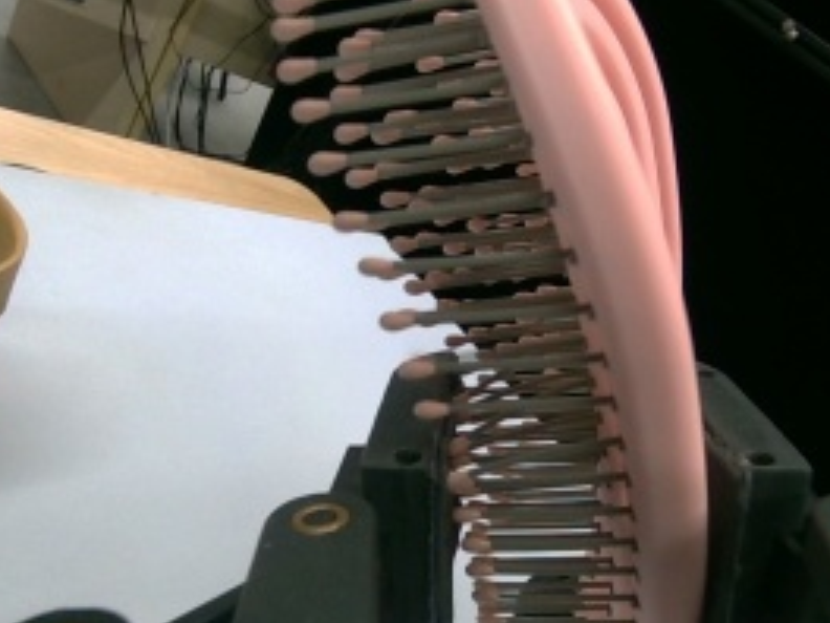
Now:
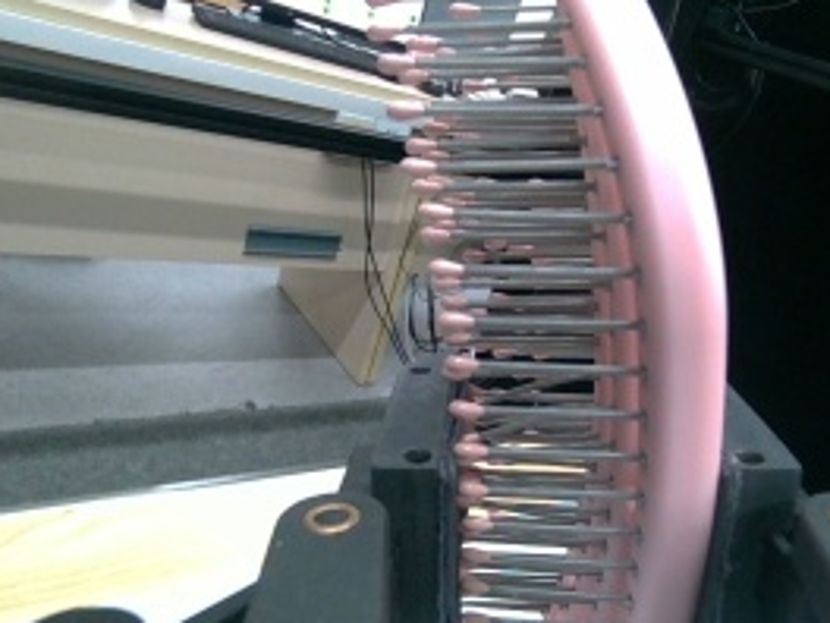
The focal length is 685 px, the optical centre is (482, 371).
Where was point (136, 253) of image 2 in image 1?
out of view
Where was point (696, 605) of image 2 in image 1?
on the gripper
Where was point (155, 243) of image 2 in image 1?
out of view
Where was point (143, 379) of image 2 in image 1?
out of view
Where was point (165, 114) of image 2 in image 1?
out of view
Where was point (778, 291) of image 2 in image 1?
hidden
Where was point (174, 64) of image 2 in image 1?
out of view
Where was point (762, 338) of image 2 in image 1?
hidden
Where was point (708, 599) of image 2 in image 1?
on the gripper
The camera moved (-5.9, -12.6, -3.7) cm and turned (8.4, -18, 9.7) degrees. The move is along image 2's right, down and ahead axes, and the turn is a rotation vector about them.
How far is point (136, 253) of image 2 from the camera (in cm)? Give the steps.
Match in image 1: out of view, so can't triangulate
Depth ~ 130.7 cm
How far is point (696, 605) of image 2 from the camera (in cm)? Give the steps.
Match in image 1: it moves with the camera, so can't triangulate
Depth ~ 8.6 cm
